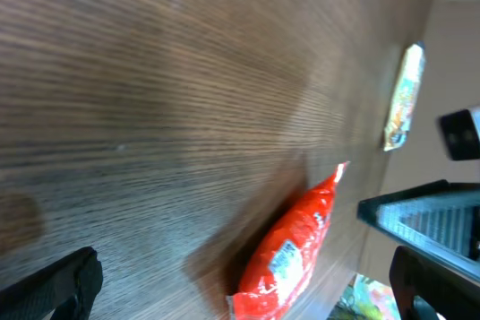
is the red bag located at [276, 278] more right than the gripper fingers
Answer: Yes.
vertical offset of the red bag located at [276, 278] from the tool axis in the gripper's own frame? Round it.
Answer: Move 0.09 m down.
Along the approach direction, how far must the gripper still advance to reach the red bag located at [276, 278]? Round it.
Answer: Around 0.07 m to go.
